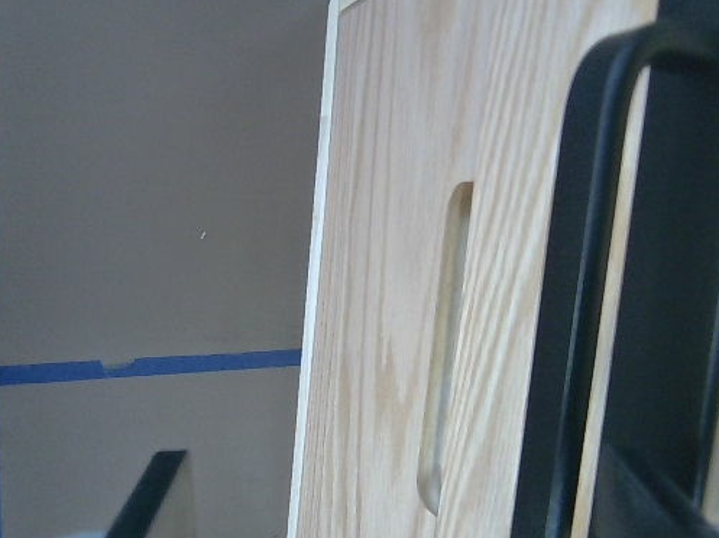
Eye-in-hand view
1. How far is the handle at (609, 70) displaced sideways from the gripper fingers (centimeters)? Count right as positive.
+4.0
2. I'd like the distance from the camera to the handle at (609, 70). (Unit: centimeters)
13.2
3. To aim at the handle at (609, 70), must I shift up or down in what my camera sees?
up
